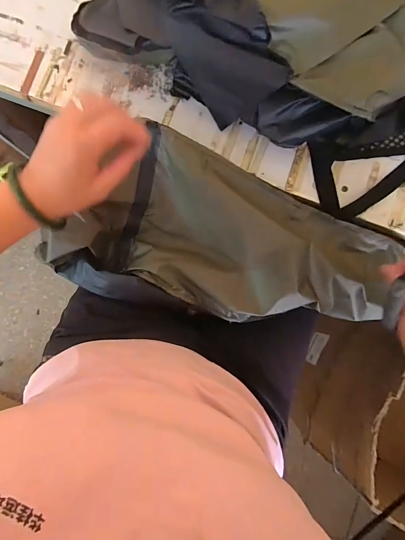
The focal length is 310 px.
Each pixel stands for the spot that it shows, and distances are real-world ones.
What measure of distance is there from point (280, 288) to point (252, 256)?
0.169 feet

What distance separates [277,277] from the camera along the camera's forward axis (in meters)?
0.387

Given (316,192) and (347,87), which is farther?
(316,192)

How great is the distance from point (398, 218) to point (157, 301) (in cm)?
34.0

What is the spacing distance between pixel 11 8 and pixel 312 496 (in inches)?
65.84

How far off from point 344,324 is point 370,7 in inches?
31.53

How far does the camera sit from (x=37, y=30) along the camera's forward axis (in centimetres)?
36.6

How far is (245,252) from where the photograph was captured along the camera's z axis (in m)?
0.397

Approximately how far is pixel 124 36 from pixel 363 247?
38.9 centimetres

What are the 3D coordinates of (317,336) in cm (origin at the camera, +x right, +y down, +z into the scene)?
(34.6, 20.0, 100.5)

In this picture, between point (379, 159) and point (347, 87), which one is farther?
point (379, 159)

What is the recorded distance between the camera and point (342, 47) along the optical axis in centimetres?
30.7

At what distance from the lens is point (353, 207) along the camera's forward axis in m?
0.409

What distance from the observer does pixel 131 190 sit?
38.7 centimetres

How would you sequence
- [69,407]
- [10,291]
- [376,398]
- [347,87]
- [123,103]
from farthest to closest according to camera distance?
[10,291], [376,398], [123,103], [347,87], [69,407]

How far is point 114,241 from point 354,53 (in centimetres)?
34.2

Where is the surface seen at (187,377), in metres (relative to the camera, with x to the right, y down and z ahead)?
(-0.021, 0.120, 0.354)

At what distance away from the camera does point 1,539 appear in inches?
6.11

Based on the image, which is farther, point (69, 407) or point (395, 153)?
point (395, 153)

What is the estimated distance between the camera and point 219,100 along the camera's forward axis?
0.353 m

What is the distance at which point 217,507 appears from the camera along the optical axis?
230 millimetres

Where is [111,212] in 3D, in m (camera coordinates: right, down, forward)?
(-0.127, -0.079, 0.403)

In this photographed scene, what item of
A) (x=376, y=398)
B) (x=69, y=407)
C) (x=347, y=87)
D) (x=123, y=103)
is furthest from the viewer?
(x=376, y=398)
